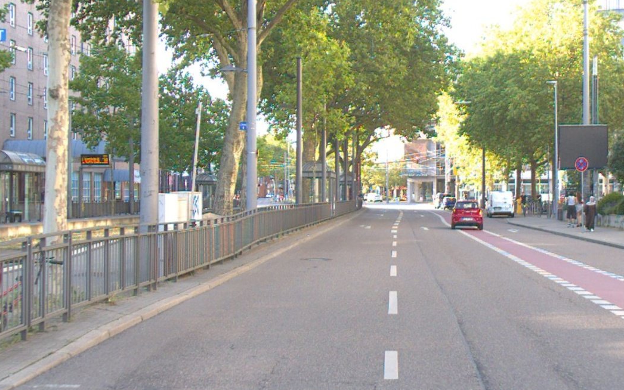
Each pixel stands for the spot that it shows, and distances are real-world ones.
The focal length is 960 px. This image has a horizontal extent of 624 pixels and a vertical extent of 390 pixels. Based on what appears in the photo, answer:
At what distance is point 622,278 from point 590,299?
4.42 m

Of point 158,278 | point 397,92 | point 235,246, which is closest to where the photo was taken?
point 158,278

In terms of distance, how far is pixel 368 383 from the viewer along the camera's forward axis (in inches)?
307

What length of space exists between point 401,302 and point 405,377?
5700 mm

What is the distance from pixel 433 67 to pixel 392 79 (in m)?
4.87

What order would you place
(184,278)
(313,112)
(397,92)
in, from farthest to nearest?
(397,92) → (313,112) → (184,278)

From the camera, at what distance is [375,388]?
24.6ft

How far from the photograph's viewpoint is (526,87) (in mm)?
78888

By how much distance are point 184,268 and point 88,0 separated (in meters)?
22.6

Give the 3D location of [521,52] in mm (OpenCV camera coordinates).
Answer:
(16864, -10946, 76808)

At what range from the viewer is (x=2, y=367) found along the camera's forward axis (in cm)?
843

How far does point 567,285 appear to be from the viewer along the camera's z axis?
655 inches

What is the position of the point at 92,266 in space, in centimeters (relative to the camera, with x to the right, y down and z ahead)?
(-263, 82, 1170)

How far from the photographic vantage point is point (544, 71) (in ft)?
252

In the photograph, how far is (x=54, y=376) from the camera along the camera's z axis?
8279 millimetres

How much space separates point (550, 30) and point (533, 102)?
5795 millimetres

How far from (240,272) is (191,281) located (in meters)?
2.71

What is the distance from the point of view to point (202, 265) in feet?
59.9

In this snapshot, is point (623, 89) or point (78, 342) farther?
point (623, 89)

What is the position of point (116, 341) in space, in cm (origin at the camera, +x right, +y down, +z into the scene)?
(-200, 143, 1001)

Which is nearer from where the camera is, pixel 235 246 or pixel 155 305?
pixel 155 305

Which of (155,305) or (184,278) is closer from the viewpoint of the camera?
(155,305)

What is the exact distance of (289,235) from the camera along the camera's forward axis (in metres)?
31.9
